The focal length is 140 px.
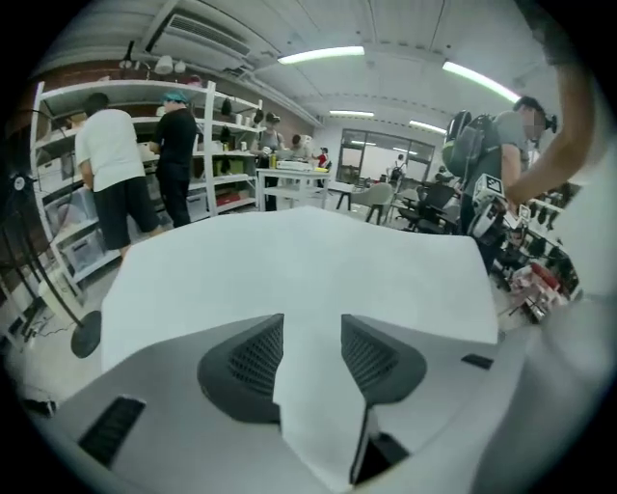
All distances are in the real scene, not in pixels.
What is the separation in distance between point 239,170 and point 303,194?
1.808m

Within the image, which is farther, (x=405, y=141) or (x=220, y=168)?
(x=405, y=141)

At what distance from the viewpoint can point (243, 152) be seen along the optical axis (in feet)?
6.620

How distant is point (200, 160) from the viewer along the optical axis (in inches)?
70.00

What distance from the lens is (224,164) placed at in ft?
5.816

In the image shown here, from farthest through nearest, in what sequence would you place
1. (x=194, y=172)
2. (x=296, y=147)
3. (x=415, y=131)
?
1. (x=415, y=131)
2. (x=296, y=147)
3. (x=194, y=172)

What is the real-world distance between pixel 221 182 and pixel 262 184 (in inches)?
38.51

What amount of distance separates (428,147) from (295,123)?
4.657m

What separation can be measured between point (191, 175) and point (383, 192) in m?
2.734

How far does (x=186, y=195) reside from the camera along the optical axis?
118.2 cm

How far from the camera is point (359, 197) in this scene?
1489mm

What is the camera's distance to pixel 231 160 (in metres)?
2.103

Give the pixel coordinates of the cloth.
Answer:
(299, 260)

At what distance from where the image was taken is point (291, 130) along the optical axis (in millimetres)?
3803

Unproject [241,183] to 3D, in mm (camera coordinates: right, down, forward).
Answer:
(-1375, -1265, 2655)

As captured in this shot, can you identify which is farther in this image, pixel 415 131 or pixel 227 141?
pixel 415 131

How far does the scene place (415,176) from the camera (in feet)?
14.215

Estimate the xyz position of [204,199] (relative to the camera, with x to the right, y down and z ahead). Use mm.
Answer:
(-1442, -649, 1703)
